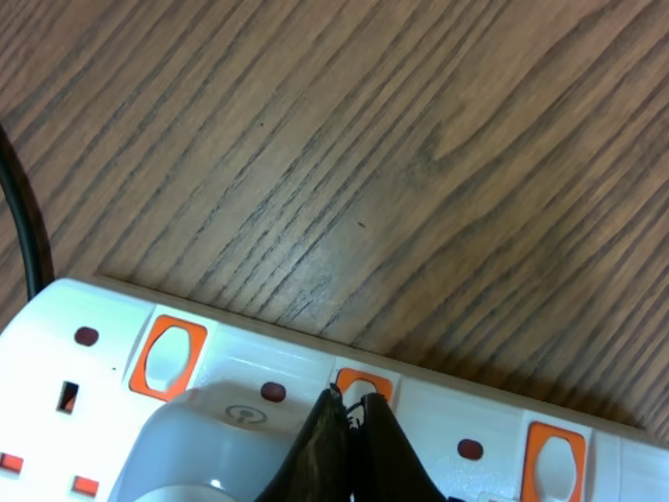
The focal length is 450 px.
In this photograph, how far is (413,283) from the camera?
14.4cm

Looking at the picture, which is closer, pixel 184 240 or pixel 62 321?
pixel 62 321

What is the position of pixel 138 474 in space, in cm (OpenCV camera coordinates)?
(-4.0, 4.6, 9.5)

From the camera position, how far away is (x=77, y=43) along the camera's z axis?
160 mm

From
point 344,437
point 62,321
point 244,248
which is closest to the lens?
point 344,437

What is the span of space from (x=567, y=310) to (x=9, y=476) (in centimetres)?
17.0

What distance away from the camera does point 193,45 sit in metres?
0.156

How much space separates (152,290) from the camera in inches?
5.91

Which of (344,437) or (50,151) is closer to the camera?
(344,437)

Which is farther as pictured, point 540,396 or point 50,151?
point 50,151

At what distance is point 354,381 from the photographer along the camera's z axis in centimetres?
12.4

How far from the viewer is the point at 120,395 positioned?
0.125 m

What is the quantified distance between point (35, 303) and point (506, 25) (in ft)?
0.549

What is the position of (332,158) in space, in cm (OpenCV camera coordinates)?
(0.0, -3.0, 14.9)

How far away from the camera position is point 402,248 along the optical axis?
0.145m

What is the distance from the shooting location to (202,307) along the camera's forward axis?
142 millimetres

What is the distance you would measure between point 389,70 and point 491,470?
12.4 cm

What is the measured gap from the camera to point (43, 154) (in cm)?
16.0

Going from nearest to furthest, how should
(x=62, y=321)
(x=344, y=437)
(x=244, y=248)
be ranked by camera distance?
(x=344, y=437) → (x=62, y=321) → (x=244, y=248)

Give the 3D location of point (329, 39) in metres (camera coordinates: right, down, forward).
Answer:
(-0.001, -0.071, 0.151)

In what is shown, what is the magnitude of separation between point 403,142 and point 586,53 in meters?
0.066

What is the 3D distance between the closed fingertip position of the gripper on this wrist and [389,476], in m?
0.036

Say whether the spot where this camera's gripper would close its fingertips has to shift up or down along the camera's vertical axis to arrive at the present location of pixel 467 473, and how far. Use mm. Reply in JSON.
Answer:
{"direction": "down", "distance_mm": 24}

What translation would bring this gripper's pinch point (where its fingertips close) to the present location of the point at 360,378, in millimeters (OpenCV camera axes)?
(2, 1, 30)

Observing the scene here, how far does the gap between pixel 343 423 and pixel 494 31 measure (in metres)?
0.132

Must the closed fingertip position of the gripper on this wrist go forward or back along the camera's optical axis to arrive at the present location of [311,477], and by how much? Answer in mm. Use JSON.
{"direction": "back", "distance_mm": 35}

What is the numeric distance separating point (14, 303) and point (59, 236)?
2.7cm
